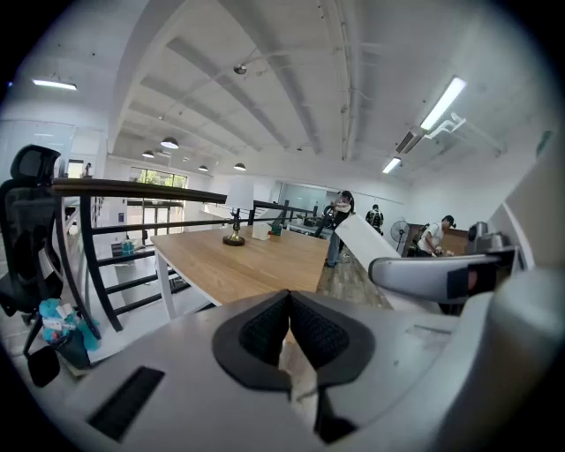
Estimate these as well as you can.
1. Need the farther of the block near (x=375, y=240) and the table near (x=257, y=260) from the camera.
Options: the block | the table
the table
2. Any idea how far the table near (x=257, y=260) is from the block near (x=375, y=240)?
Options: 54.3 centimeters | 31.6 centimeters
54.3 centimeters
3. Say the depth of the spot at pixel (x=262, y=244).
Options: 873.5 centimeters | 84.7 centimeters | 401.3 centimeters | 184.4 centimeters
84.7 centimeters
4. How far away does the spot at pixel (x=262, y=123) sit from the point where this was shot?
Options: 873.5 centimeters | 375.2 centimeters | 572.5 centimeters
375.2 centimeters
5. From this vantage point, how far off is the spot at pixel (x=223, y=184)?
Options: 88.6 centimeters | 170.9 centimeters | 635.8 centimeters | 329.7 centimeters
635.8 centimeters
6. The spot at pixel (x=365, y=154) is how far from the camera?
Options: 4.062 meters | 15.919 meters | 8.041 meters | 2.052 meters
4.062 meters
